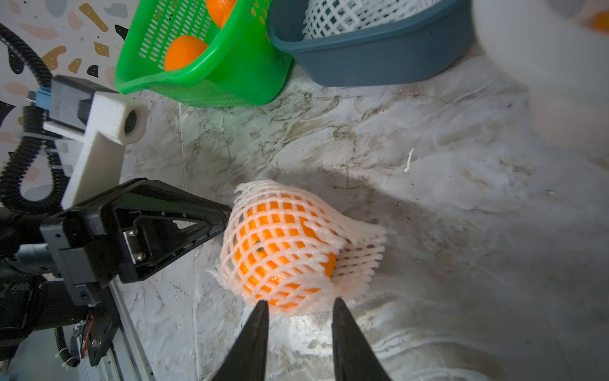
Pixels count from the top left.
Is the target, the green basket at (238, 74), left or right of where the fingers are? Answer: Left
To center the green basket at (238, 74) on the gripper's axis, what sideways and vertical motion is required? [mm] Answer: Left by 61 mm; up by 88 mm
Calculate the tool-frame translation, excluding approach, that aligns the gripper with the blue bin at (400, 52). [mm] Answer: Right by 66 mm; up by 101 mm
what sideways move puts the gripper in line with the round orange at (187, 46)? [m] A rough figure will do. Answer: Left by 0.15 m
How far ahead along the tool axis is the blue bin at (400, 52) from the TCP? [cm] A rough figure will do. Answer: 10 cm
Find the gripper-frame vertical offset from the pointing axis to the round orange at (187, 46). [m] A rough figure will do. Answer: Up by 0.12 m
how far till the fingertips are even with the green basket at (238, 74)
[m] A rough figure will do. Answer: 0.16 m
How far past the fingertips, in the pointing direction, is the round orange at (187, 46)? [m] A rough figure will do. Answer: 0.26 m
